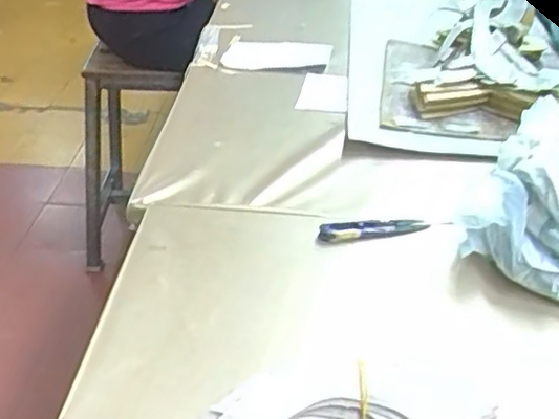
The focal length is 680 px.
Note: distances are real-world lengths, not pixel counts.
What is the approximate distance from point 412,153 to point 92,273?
44.05 inches

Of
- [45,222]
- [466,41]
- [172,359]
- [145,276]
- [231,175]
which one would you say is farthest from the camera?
[45,222]

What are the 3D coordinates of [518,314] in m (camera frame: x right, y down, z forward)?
(0.187, 0.082, 0.532)

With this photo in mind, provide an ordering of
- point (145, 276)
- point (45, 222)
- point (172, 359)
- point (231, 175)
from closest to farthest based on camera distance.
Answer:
point (172, 359) → point (145, 276) → point (231, 175) → point (45, 222)

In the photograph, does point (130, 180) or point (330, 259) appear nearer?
point (330, 259)

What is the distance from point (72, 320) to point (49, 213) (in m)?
0.431

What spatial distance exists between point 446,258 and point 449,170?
0.484 ft

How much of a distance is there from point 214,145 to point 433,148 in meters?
0.240

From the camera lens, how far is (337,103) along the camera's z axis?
0.824 metres

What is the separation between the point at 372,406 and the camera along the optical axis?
42.2 centimetres

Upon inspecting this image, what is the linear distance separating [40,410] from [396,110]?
950 millimetres

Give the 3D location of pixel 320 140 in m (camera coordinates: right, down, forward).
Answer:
(0.045, -0.076, 0.748)

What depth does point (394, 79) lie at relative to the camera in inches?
34.94

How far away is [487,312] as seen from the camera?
1.762 ft

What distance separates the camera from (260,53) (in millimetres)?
942

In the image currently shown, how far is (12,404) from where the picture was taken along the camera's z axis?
1327 mm

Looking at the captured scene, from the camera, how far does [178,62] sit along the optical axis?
1.352 meters

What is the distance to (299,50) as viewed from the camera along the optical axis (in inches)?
36.72

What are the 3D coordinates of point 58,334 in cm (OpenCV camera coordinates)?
(-48.0, 27.2, 145.8)

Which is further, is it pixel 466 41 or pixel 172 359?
pixel 466 41

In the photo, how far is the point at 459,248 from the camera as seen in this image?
573mm

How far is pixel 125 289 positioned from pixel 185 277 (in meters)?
0.049

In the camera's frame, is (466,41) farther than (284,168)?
Yes
